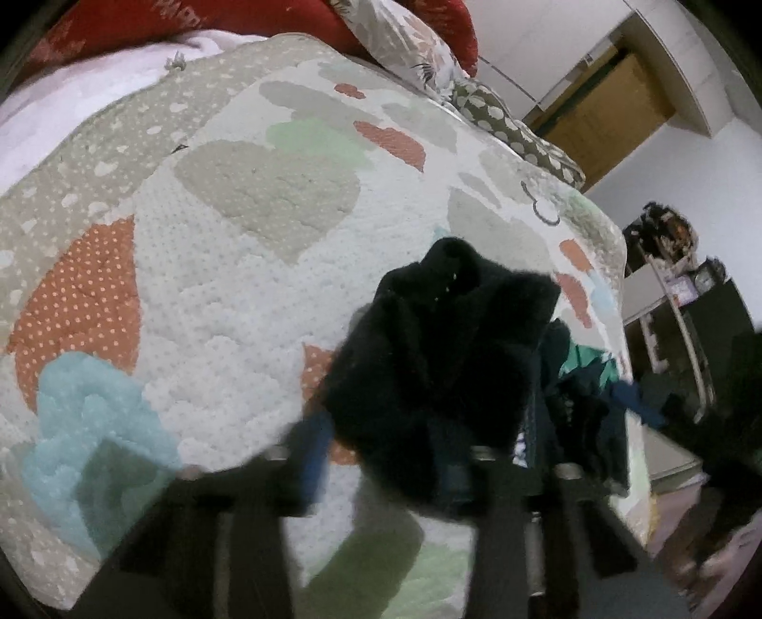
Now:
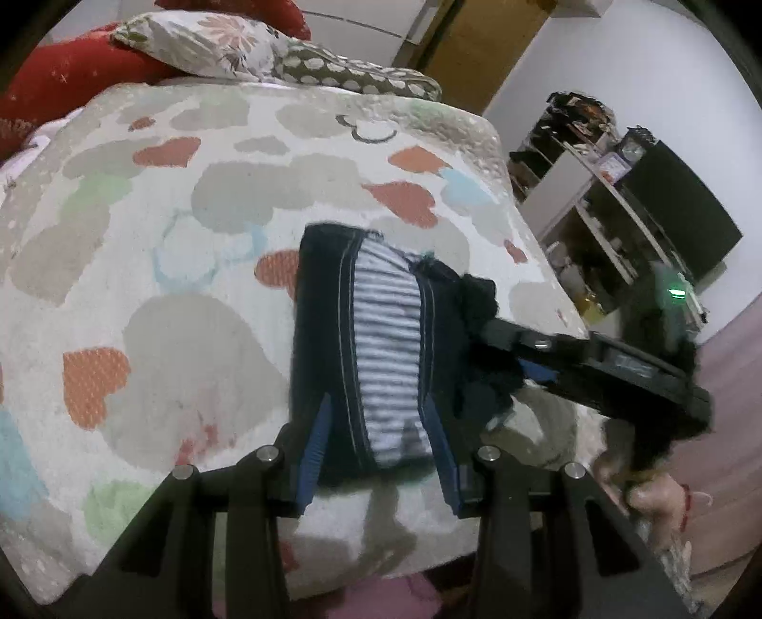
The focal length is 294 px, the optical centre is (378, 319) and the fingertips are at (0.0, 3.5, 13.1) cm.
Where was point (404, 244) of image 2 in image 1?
[578, 338]
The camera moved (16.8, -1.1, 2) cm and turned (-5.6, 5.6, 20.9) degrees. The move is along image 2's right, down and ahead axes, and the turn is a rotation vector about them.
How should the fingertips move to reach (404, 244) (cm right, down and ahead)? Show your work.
Same point in image 1: (578, 338)
Lens distortion: too large to triangulate
Estimated depth: about 28.2 cm
Right of the camera: about 2.6 cm
Down from the camera: about -7.4 cm
Offset = (right, down, depth) - fingertips = (2.6, -7.4, 28.2) - (0.0, 3.5, 13.1) = (2.6, -10.9, 15.1) cm
Between the fingers? no
